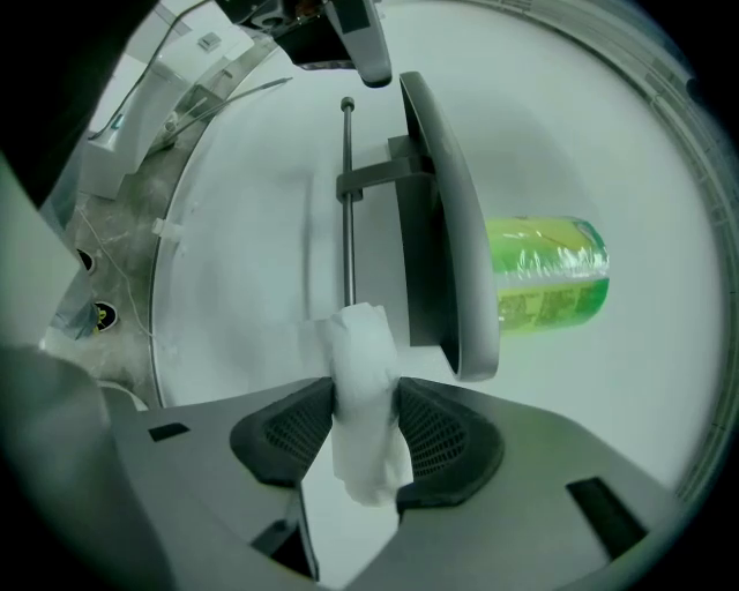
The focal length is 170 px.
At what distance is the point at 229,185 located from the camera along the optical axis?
0.320 meters

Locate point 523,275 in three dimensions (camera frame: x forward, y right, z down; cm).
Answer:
(7.7, 8.6, -1.0)

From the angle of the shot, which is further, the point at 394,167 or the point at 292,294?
the point at 292,294

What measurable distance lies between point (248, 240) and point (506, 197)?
382 millimetres

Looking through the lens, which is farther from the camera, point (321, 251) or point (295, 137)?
point (295, 137)

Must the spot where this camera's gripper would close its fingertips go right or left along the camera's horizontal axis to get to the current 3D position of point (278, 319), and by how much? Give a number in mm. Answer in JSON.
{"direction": "left", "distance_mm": 114}

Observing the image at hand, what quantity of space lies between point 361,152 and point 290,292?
0.747 ft

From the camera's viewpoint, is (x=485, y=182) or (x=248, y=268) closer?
(x=485, y=182)

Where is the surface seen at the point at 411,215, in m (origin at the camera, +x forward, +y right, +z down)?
(0.182, 0.049, -0.087)

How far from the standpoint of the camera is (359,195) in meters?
0.128

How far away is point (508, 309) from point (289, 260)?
245 millimetres

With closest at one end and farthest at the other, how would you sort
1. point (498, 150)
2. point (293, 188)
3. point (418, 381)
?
point (418, 381)
point (498, 150)
point (293, 188)

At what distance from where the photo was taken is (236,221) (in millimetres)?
283

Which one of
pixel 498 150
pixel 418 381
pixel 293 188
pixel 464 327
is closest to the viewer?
pixel 464 327

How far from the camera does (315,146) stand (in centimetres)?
24.5

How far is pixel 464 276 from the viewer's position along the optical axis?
0.258 feet

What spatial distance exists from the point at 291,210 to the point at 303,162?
0.328ft

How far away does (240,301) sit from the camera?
251 mm

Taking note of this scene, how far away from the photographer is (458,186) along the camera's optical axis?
8.2 cm

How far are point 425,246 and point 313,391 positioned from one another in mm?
164

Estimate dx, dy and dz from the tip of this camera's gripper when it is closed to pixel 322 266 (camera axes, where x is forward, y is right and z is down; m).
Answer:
(0.106, -0.049, -0.087)

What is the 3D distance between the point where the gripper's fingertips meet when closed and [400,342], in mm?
83

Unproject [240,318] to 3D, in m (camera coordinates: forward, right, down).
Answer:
(0.248, -0.209, 0.041)

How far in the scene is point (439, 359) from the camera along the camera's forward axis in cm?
16.4

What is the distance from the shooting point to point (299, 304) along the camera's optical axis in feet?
0.703

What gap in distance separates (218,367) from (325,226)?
0.329 meters

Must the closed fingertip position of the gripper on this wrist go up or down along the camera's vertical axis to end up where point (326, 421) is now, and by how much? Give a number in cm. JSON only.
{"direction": "down", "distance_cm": 3.2}
